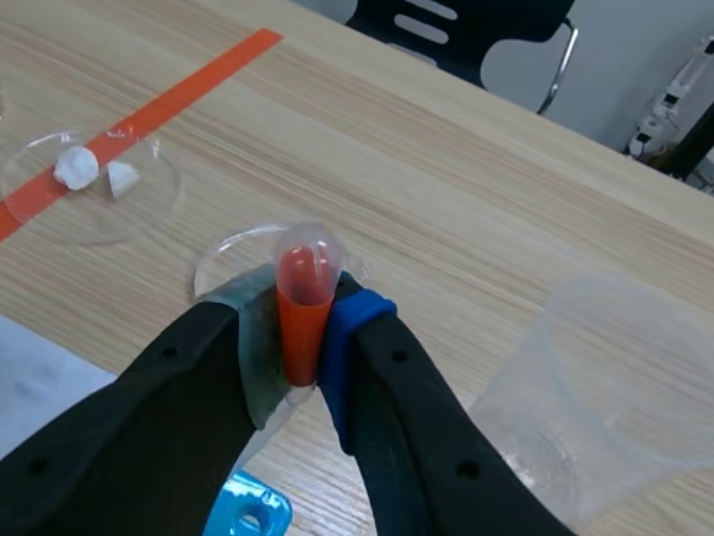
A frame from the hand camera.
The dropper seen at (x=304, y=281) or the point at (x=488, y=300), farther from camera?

In this photo, of the dropper seen at (x=304, y=281) and the point at (x=488, y=300), the more distant one is the point at (x=488, y=300).

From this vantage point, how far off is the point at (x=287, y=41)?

The z-distance from the camera to the point at (x=287, y=41) is 46.1 cm.

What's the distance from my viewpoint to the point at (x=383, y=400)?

The depth of the point at (x=383, y=400) is 8.1 cm.

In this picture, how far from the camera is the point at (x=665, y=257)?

From where the picture was taken, the point at (x=665, y=257) is about 40.1 cm away.

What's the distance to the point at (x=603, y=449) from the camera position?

In this image, the depth of the point at (x=603, y=449) is roughly 17.9 cm.

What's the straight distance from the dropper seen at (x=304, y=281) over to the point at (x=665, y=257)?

The distance of the dropper seen at (x=304, y=281) from the point at (x=665, y=257) is about 38.3 cm.

